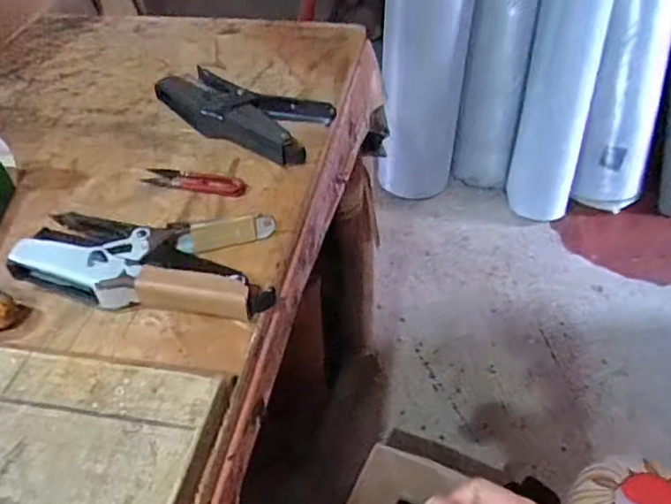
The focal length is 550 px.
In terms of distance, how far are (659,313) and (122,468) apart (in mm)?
1424

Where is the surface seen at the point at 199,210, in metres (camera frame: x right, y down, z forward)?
(-0.118, -0.036, 0.479)

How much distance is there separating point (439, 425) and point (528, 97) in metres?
0.920

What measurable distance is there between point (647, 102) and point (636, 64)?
4.22 inches

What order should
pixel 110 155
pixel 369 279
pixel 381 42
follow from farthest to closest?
pixel 381 42, pixel 369 279, pixel 110 155

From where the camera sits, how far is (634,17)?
4.527 feet

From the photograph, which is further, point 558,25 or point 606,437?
point 558,25

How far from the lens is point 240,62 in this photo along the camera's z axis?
67.8 centimetres

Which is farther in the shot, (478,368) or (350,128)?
(478,368)

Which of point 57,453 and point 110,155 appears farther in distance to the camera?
point 110,155

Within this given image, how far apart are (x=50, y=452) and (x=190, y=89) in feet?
1.249

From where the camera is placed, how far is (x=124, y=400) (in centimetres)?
31.8

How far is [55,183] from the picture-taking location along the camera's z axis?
0.515m

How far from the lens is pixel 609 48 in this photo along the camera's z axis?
4.882ft

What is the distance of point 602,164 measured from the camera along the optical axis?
1.633 m

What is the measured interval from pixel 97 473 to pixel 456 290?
1.246 m

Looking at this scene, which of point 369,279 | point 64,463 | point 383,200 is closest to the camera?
point 64,463

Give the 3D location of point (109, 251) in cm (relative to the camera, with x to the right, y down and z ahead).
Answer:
(-16.1, 0.0, 39.6)

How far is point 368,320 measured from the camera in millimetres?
1174

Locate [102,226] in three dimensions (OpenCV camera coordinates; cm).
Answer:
(-18.2, -2.0, 43.4)

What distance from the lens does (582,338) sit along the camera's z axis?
51.37 inches

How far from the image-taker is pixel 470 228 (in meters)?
1.632

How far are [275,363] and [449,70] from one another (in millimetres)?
1333
